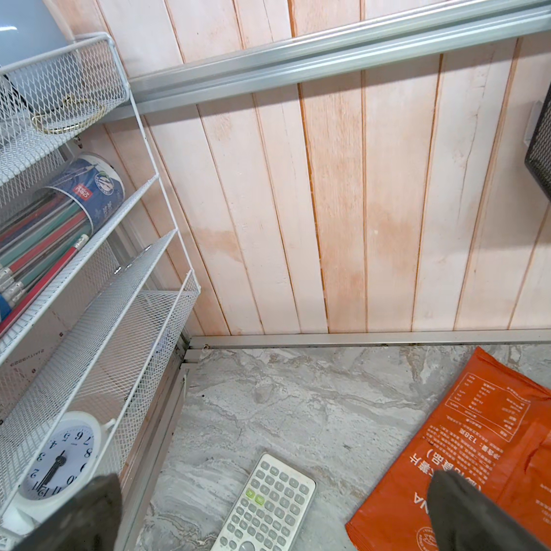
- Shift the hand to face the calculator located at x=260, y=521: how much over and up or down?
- 16 mm to the left, 283 mm down
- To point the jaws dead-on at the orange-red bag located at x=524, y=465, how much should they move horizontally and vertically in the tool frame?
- 266 mm to the right, 217 mm down
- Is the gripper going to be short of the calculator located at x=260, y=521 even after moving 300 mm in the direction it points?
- nope
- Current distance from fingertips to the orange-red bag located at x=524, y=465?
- 384 mm
